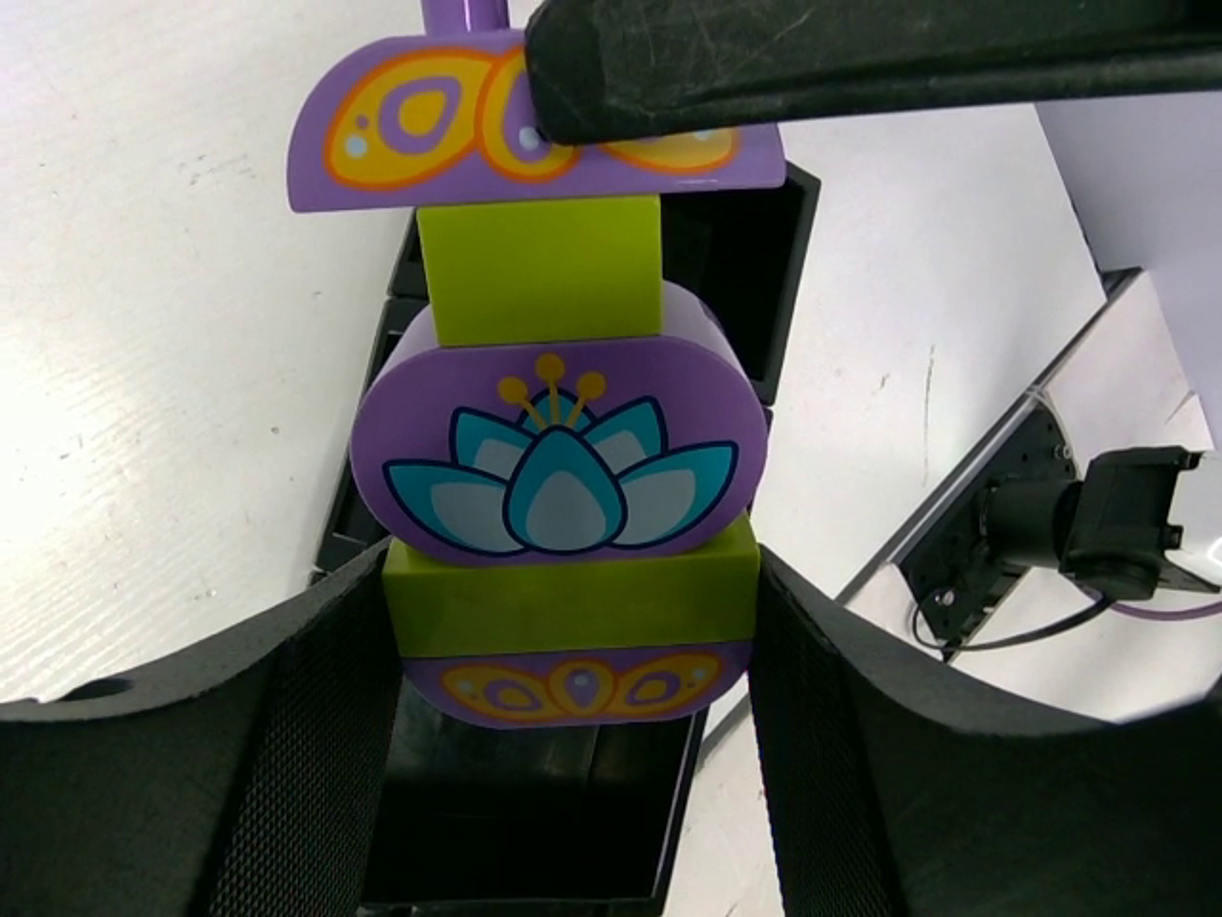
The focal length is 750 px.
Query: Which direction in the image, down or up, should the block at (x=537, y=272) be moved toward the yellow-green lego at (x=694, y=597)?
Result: Down
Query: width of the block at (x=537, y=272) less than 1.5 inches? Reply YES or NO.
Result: YES
